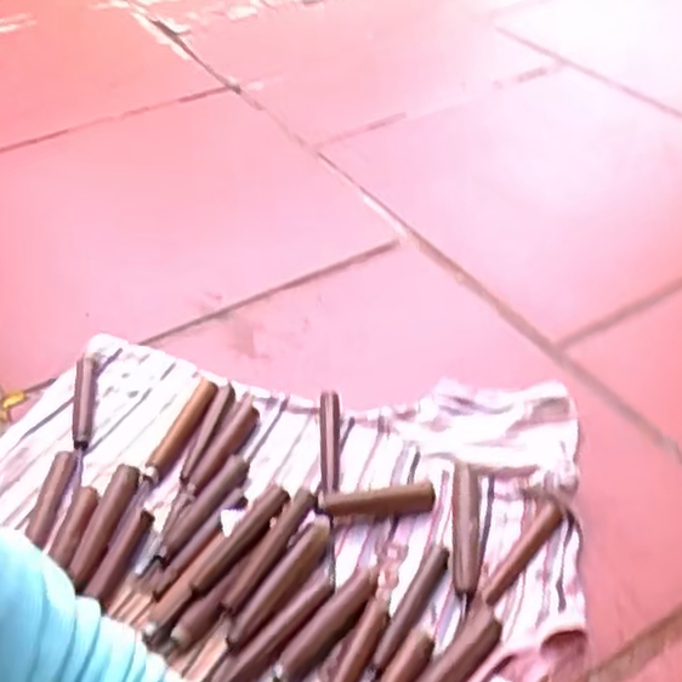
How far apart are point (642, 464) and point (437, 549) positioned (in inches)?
8.95

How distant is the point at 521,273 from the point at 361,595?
640mm

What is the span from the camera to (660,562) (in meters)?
0.70

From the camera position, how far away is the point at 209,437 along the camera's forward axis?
80.1cm

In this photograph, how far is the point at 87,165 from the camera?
1.31 meters

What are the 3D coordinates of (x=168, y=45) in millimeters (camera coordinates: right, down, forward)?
(-366, -625, 1685)

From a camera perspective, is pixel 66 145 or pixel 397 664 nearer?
pixel 397 664

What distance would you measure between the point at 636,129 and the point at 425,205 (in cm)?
37.5

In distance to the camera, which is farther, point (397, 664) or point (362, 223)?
point (362, 223)

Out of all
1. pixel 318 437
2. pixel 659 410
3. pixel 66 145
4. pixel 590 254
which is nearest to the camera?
pixel 318 437

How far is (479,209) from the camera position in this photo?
1.26 meters

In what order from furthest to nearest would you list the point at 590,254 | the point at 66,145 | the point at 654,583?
the point at 66,145 > the point at 590,254 > the point at 654,583

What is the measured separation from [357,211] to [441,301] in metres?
0.32

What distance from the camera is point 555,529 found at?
2.294 feet

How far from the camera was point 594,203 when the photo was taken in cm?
123.2

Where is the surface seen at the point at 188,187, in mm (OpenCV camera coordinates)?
(-242, -244, 1286)

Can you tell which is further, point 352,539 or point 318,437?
point 318,437

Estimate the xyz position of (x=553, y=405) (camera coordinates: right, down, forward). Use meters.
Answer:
(0.205, 0.061, 0.809)

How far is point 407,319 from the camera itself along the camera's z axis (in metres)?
0.91

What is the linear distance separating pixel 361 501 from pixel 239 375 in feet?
0.77

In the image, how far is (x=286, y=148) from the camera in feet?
4.26

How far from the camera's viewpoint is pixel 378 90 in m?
1.43

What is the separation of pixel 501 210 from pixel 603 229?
155mm
